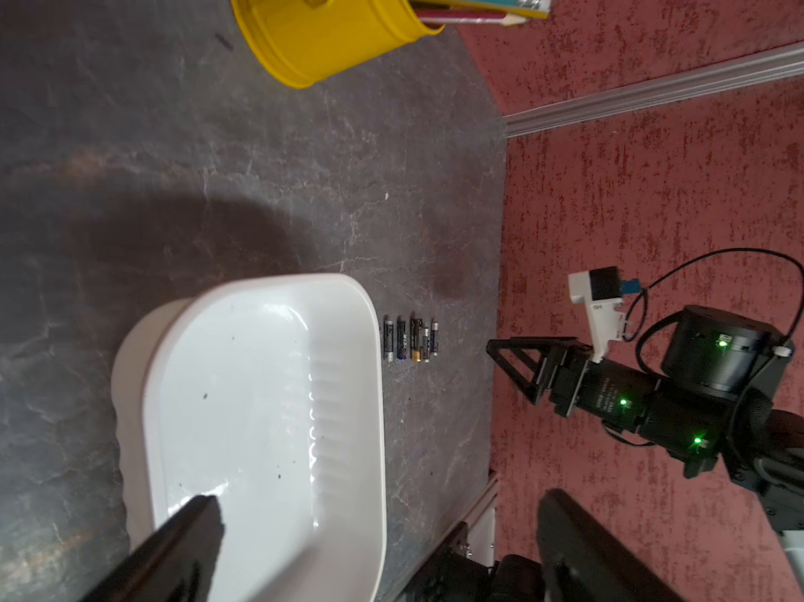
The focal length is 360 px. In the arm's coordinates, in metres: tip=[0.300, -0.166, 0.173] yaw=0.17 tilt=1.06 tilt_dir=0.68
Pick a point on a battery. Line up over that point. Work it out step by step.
Battery: pixel (390, 338)
Going straight down, the gripper lands at: (109, 406)
Offset right in the image ≈ 0.262 m
Offset up in the image ≈ 0.007 m
Image right, in the arm's axes = (cos(yaw), sin(yaw)) = (cos(0.17), sin(0.17)) = (0.986, 0.169)
Image up, in the arm's axes = (-sin(yaw), cos(yaw)) = (-0.169, 0.986)
Move = offset right × image right + offset up × image up = 0.262 × (0.986, 0.169) + 0.007 × (-0.169, 0.986) = (0.257, 0.051) m
Target = tip + move = (0.300, -0.166) + (0.257, 0.051) = (0.557, -0.115) m
Length of the move = √(0.257² + 0.051²) = 0.262 m
Lined up before the move (within 0.02 m)? 0.262 ≥ 0.02, so no
